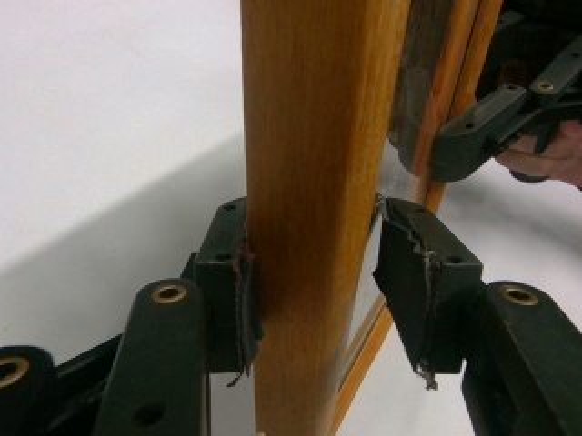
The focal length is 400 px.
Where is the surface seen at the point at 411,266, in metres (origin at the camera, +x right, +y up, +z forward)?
(0.024, -0.010, 0.080)

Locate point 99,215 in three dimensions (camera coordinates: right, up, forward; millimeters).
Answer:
(-92, 1, 187)

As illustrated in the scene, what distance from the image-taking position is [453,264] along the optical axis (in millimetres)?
71

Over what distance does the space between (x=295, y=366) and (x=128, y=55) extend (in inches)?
11.16

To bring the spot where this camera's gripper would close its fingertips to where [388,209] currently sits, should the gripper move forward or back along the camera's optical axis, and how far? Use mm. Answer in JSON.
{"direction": "back", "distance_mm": 19}

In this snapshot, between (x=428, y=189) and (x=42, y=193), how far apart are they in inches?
6.90

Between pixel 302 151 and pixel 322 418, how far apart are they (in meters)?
0.065

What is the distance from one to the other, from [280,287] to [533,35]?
0.186 m

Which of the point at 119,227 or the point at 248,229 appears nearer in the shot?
the point at 248,229

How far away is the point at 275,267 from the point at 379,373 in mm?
123

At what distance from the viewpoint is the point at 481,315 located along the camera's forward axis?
69 mm

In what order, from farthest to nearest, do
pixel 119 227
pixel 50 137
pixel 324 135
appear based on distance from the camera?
pixel 50 137
pixel 119 227
pixel 324 135

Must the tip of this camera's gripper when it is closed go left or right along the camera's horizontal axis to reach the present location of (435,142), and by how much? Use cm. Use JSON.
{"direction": "right", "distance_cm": 4.4}

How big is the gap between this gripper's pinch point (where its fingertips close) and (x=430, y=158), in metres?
0.059

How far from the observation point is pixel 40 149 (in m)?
0.203

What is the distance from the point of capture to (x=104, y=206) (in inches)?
7.51

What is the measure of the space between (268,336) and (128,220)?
13.1 centimetres

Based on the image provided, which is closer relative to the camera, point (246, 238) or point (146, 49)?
point (246, 238)

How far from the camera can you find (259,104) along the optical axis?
0.202 feet

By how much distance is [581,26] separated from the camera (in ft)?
0.567

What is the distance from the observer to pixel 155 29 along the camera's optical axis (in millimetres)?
330

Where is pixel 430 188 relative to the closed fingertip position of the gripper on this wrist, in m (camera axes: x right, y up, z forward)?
(0.048, 0.014, 0.046)

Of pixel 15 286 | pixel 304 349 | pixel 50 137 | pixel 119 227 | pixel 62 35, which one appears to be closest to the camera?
pixel 304 349

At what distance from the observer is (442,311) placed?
2.89 inches

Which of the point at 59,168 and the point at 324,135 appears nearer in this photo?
the point at 324,135

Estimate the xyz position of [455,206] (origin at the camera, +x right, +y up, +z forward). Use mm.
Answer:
(118, 8, 284)

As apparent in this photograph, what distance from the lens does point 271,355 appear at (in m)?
0.087
